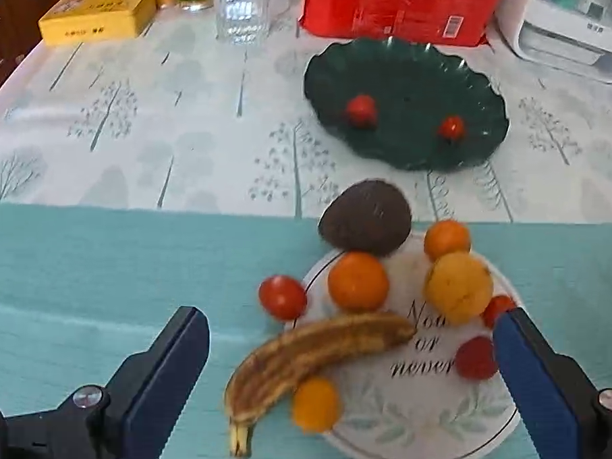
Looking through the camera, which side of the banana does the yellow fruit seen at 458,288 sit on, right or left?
right
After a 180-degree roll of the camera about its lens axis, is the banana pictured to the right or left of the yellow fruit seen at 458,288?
right
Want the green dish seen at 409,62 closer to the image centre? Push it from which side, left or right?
right
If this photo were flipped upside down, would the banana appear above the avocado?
yes
